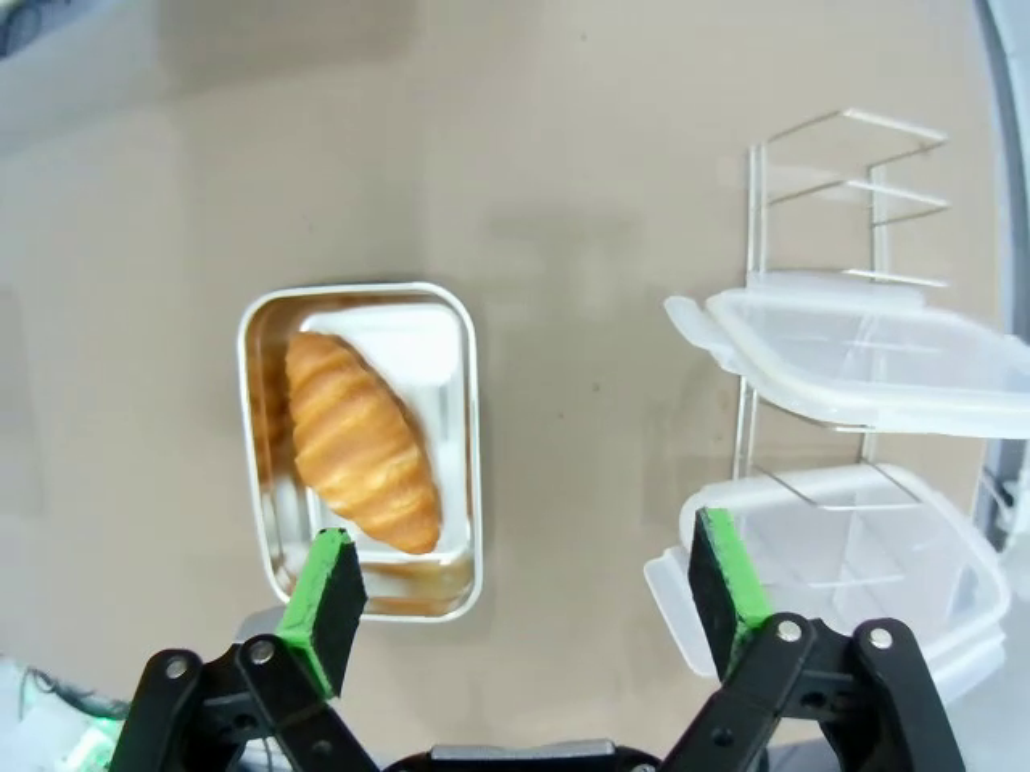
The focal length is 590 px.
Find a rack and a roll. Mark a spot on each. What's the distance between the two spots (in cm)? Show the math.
Rack: pixel (839, 177), depth ≈ 30.7 cm
Roll: pixel (362, 439), depth ≈ 30.6 cm
Gap in the image plane ≈ 32.4 cm
Depth gap = 30.7 - 30.6 = 0.1 cm
Straight-line distance = √(gap in the image plane² + depth gap²) = √(32.4² + 0.1²) = 32.4 cm
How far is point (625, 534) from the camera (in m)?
0.356
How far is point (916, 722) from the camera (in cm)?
6.3
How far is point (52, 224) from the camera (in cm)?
32.8
